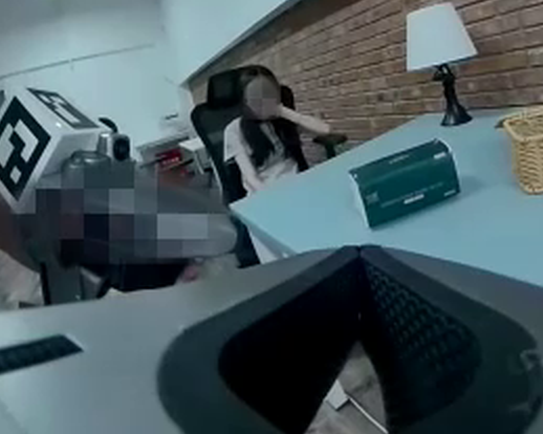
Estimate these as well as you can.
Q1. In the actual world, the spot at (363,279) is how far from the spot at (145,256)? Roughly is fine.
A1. 0.2m or so.

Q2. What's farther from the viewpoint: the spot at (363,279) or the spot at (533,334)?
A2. The spot at (363,279) is further.

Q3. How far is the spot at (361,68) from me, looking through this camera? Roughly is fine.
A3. 1.3m from the camera.

